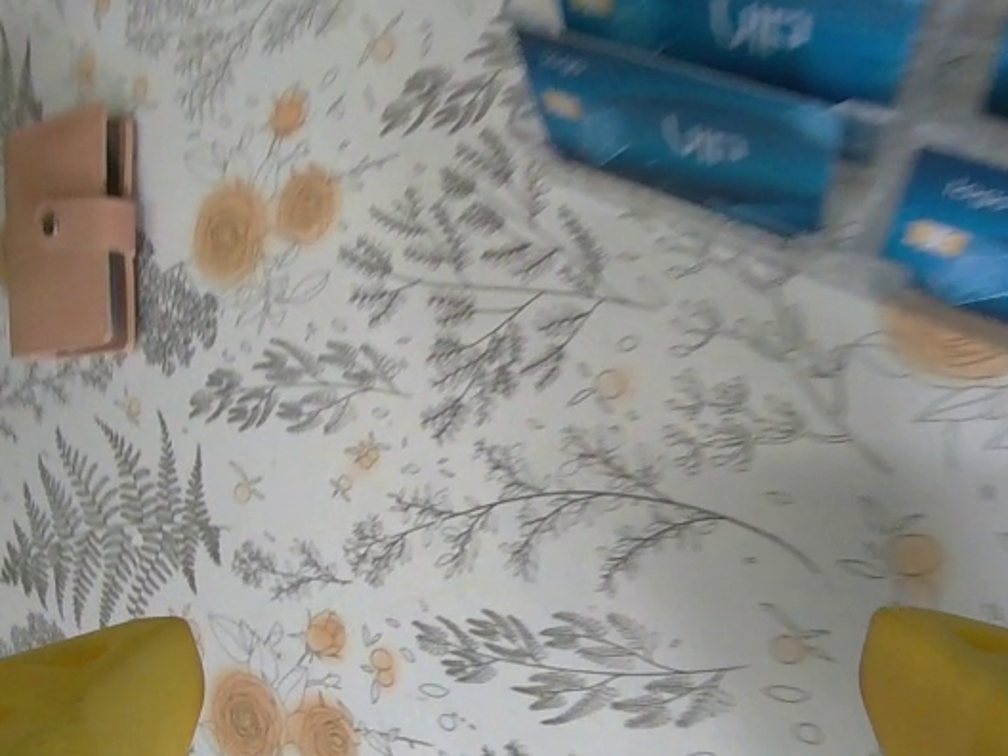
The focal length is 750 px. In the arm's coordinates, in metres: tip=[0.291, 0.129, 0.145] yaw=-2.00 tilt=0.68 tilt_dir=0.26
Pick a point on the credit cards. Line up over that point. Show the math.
Credit cards: pixel (730, 23)
Spot straight below the gripper: (741, 515)
Offset right in the image ≈ 0.013 m
Offset up in the image ≈ 0.115 m
Image right, in the arm's axes = (cos(yaw), sin(yaw)) = (cos(-2.00), sin(-2.00)) = (-0.416, -0.909)
Image up, in the arm's axes = (-sin(yaw), cos(yaw)) = (0.909, -0.416)
Move = offset right × image right + offset up × image up = 0.013 × (-0.416, -0.909) + 0.115 × (0.909, -0.416) = (0.099, -0.060) m
New position = tip + move = (0.291, 0.129) + (0.099, -0.060) = (0.390, 0.069) m
Distance to move = √(0.099² + (-0.060)²) = 0.116 m
Lined up already (within 0.02 m)? 0.116 ≥ 0.02, so no
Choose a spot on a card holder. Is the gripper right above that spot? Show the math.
Card holder: pixel (69, 231)
Spot straight below the gripper: (741, 515)
Offset right in the image ≈ -0.267 m
Offset up in the image ≈ 0.111 m
Image right, in the arm's axes = (cos(yaw), sin(yaw)) = (cos(-2.00), sin(-2.00)) = (-0.416, -0.909)
Image up, in the arm's axes = (-sin(yaw), cos(yaw)) = (0.909, -0.416)
Move = offset right × image right + offset up × image up = -0.267 × (-0.416, -0.909) + 0.111 × (0.909, -0.416) = (0.212, 0.197) m
New position = tip + move = (0.291, 0.129) + (0.212, 0.197) = (0.503, 0.326) m
Distance to move = √(0.212² + 0.197²) = 0.289 m
Lined up (within 0.02 m)? 0.289 ≥ 0.02, so no
